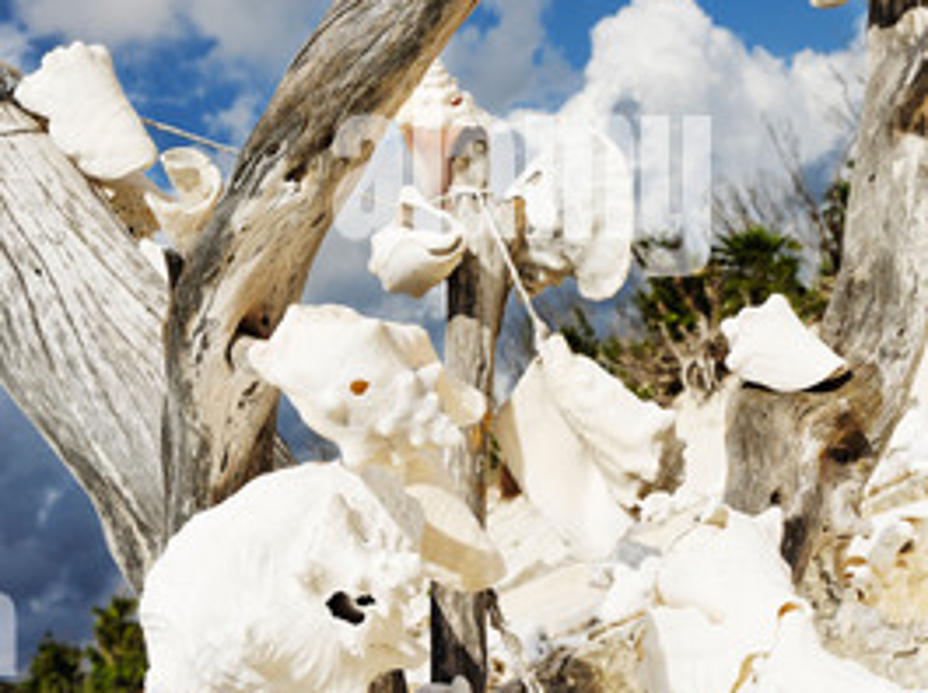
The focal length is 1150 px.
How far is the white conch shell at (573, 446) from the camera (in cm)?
151.0
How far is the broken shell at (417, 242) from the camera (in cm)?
208.4
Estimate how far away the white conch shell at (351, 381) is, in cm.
111.9
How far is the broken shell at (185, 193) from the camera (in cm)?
158.8
